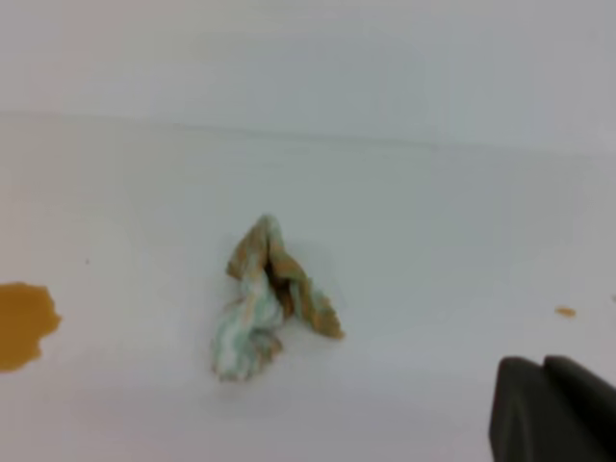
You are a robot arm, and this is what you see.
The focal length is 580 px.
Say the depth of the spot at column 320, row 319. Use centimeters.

37 centimeters

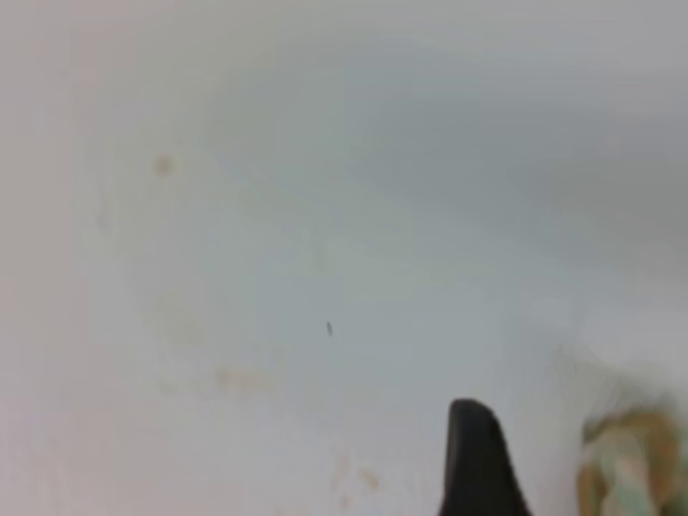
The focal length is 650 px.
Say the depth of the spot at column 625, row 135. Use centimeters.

29 centimeters

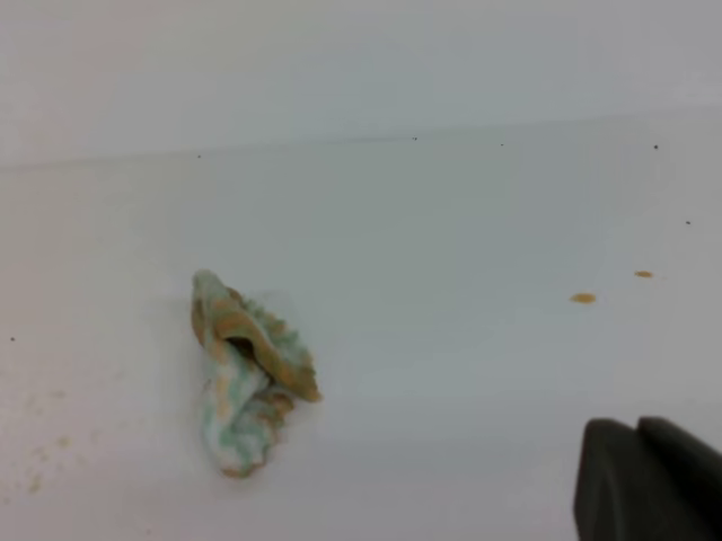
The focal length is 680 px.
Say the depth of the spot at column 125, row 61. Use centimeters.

54 centimeters

